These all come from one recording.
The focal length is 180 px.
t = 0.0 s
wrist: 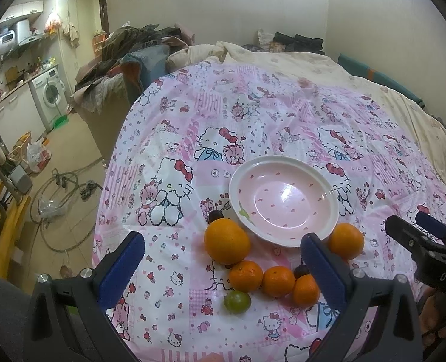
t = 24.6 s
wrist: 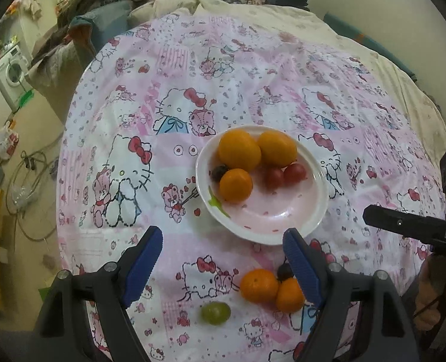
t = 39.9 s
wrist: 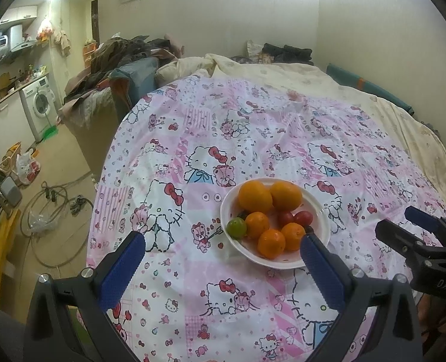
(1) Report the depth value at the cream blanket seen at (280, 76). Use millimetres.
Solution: 1083 millimeters
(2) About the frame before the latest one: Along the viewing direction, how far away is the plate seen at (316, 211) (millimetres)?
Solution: 234 millimeters
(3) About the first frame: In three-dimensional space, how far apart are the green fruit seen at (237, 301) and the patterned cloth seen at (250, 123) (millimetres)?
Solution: 398 millimeters
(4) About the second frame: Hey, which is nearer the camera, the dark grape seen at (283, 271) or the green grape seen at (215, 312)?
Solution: the green grape
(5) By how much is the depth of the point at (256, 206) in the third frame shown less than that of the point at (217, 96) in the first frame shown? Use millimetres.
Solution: 262 millimeters
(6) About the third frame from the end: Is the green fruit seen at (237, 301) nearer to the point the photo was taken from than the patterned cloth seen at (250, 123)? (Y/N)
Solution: Y
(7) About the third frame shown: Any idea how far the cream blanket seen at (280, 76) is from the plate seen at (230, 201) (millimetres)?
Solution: 1146 millimeters
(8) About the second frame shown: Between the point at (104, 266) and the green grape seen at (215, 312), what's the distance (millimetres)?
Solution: 141 millimeters
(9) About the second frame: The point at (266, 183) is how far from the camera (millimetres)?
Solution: 259 millimeters
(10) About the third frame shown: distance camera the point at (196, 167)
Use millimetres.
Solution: 384 millimeters
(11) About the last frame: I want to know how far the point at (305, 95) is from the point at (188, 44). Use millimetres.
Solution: 1010 millimeters
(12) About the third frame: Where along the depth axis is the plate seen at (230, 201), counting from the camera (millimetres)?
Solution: 324 millimeters
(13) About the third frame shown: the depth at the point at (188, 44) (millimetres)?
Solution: 1155 millimeters
